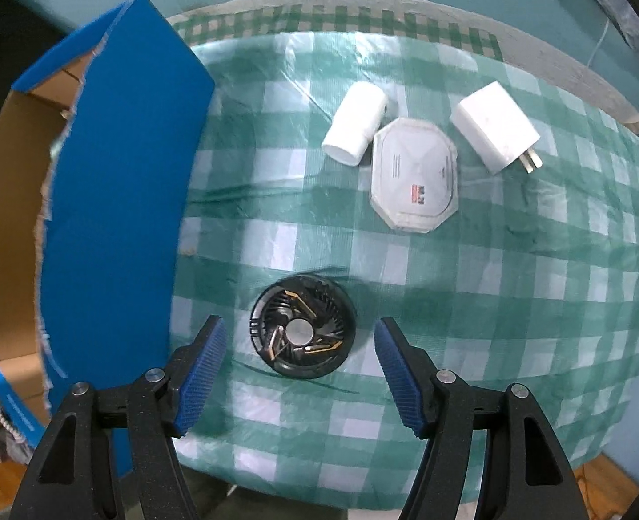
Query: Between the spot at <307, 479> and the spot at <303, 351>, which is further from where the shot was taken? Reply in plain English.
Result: That's the spot at <307, 479>.
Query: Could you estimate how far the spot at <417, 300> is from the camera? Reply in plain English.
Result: It's 163 mm away.
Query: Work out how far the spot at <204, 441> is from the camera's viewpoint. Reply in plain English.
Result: Maybe 176 mm.
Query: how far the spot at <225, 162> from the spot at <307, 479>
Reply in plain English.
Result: Close to 251 mm.
